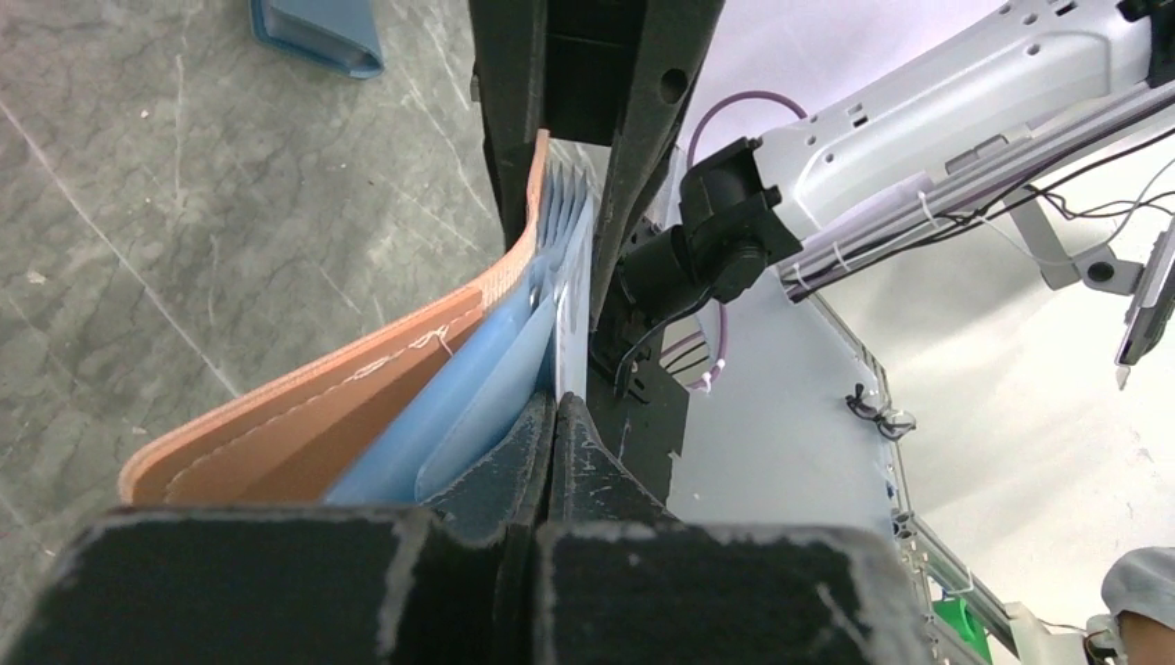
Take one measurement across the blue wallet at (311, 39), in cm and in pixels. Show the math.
True size ≈ 6.9 cm
Endpoints: (259, 39), (378, 39)
Apparent size = 378 - 259 = 119 px
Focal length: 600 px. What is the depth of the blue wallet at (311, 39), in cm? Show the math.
Depth = focal length · true size / apparent size = 600 · 6.9 / 119 = 34.8 cm
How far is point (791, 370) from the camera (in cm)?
68.3
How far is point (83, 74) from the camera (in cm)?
26.7
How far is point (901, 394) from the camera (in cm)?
116.1
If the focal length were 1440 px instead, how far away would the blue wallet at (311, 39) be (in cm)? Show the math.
Depth = focal length · true size / apparent size = 1440 · 6.9 / 119 = 83.5 cm
